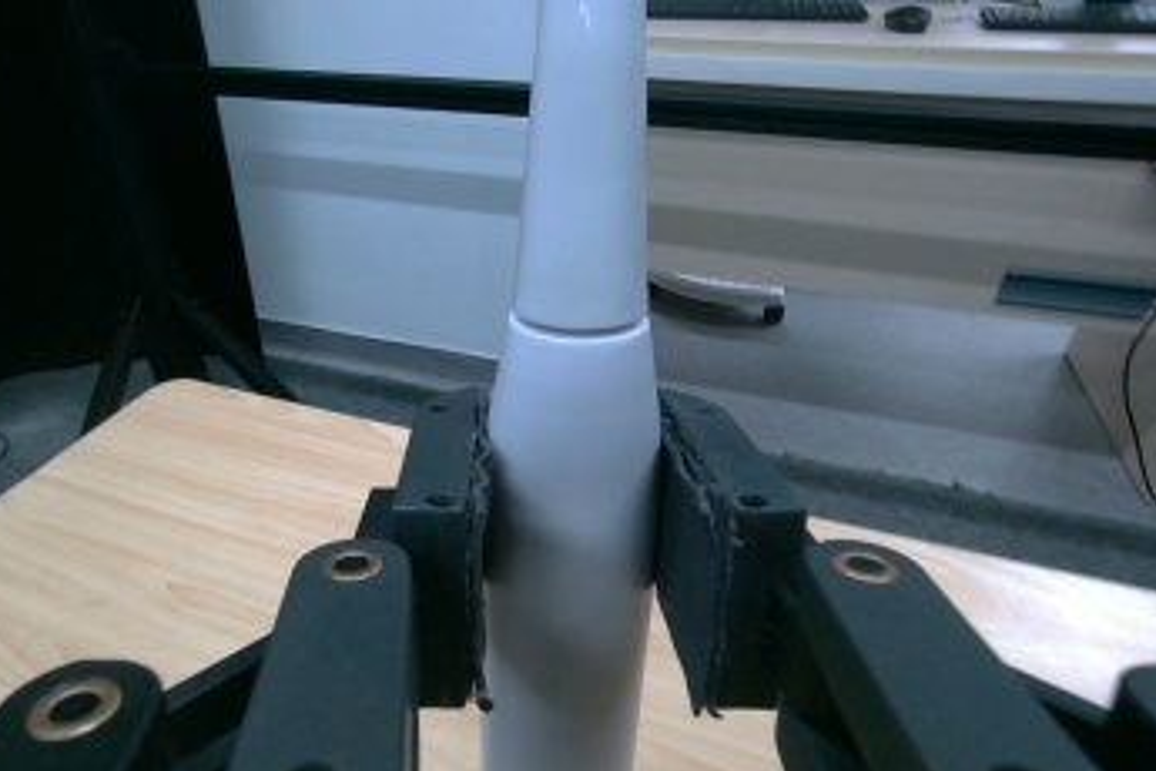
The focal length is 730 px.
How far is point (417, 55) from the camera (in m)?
1.256
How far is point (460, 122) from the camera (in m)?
1.330
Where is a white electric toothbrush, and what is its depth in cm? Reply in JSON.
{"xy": [571, 420], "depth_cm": 8.6}
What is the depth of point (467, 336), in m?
1.580
